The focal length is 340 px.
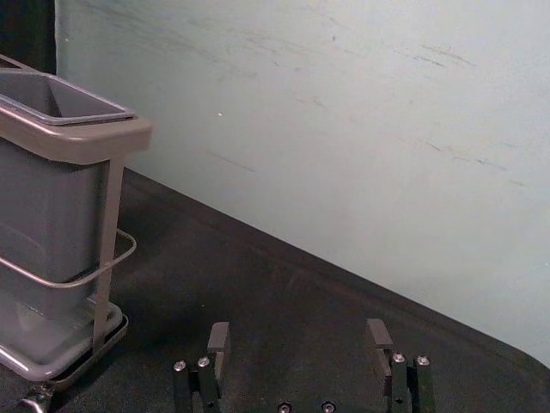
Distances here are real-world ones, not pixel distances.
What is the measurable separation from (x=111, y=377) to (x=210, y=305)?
3.84 inches

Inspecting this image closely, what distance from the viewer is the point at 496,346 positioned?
368 millimetres

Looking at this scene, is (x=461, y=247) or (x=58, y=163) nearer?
(x=58, y=163)

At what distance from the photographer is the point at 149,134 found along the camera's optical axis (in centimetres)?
17.5

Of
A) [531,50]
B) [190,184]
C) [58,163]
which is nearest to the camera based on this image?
[58,163]

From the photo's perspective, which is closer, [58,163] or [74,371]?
[58,163]

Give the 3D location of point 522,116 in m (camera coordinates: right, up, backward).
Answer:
(0.400, 0.146, -0.539)

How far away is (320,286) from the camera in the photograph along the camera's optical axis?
36.9 cm

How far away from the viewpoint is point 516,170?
1.862ft

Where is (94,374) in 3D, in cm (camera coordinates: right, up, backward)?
(-11.6, -10.9, -21.7)

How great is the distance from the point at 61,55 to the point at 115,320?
0.791 meters

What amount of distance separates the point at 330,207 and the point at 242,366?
47.9cm

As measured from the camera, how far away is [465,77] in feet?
1.795

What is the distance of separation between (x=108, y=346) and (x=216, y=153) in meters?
0.551

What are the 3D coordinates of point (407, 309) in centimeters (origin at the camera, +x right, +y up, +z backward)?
(15.0, -11.5, -37.9)

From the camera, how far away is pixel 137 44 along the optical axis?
709 millimetres

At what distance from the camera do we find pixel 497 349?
1.190 feet

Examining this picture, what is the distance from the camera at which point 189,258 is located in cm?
34.7

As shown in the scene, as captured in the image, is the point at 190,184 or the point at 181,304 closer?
the point at 181,304

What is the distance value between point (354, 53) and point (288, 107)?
0.152 metres

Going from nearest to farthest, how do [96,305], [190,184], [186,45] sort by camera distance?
[96,305], [186,45], [190,184]

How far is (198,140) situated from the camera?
0.741 meters

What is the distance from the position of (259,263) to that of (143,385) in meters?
0.176
